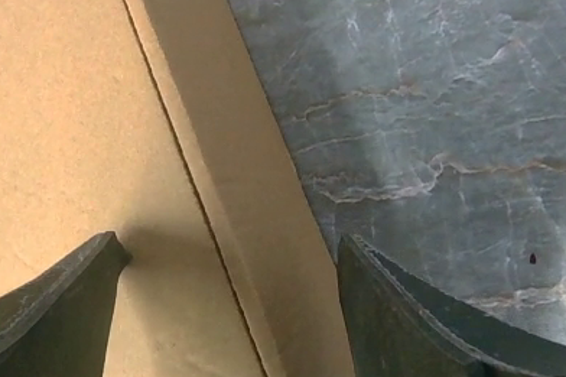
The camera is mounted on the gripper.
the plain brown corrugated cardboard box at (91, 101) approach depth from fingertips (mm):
34
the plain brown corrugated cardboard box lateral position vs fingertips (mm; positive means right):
-37
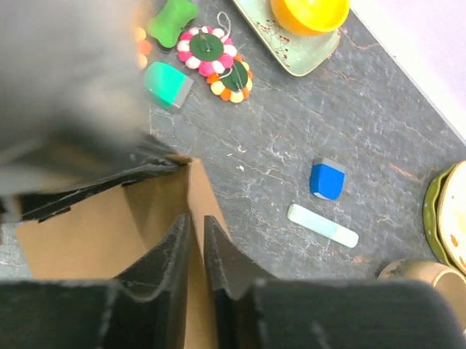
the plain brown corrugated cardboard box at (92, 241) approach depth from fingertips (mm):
17
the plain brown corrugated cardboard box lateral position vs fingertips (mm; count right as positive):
-64
